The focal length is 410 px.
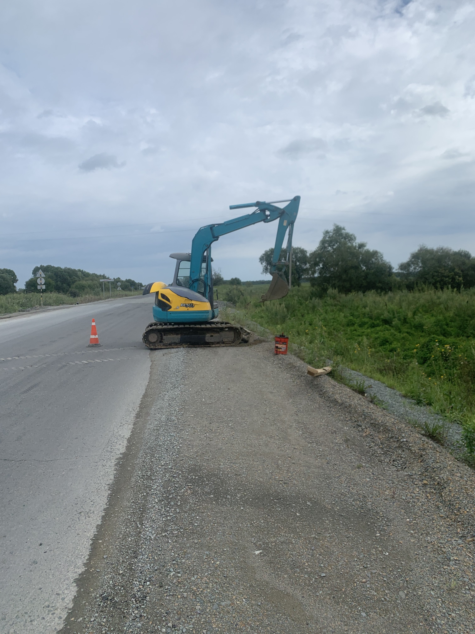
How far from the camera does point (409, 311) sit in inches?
653

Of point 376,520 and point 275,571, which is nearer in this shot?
point 275,571

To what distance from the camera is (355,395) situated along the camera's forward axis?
22.5ft

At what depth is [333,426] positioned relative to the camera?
566 centimetres

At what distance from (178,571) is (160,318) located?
30.9 ft

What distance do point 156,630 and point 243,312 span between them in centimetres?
1990

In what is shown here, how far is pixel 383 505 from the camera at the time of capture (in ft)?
12.2

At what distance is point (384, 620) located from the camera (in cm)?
251

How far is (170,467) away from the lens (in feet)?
14.3

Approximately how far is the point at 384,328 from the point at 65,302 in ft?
121

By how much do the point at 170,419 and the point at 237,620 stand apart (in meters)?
3.45

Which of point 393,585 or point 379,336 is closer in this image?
point 393,585

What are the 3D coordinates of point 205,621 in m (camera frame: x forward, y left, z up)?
(2.47, 0.19, -1.82)

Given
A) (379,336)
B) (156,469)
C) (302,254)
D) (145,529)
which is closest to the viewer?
(145,529)

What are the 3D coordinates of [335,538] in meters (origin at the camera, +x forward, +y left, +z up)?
(3.27, -0.78, -1.75)

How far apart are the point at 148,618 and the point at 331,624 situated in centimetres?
110

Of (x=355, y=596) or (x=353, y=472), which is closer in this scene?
(x=355, y=596)

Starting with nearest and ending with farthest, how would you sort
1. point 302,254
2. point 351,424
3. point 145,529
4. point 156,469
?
point 145,529
point 156,469
point 351,424
point 302,254

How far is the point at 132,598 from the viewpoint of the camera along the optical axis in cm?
265

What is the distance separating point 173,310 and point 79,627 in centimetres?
962

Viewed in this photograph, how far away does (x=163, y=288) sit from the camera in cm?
1193

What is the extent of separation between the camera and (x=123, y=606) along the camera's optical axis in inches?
102

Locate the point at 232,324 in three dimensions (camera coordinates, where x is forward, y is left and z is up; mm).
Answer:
(12422, 163, -216)
